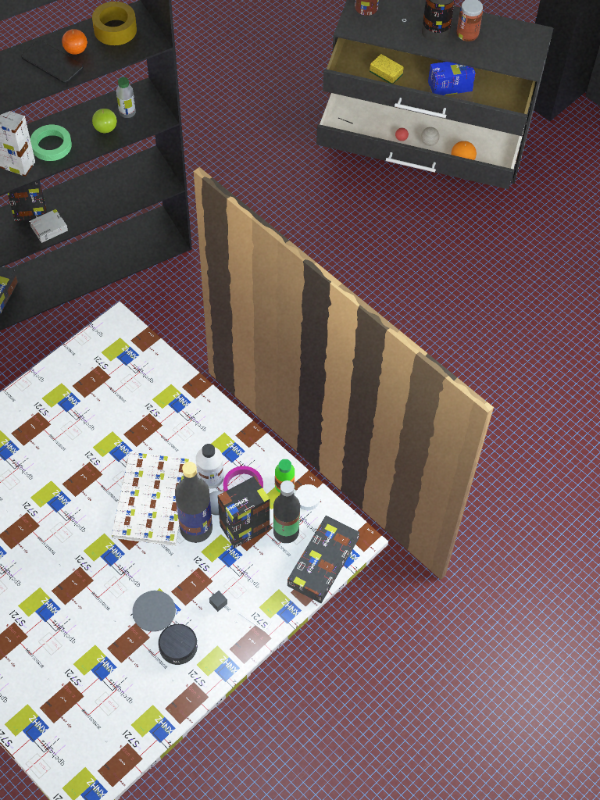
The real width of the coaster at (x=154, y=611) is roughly 0.10 metres.
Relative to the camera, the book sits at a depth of 3.12 metres.
